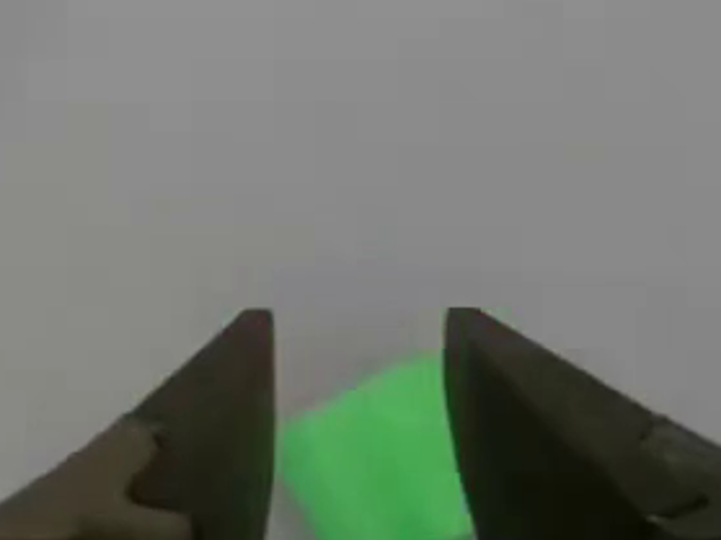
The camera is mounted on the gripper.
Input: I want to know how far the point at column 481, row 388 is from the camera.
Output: 92 mm.
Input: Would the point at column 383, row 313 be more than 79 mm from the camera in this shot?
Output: Yes.
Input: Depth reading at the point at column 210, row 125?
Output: 189 mm.
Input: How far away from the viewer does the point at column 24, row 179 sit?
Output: 189 mm.
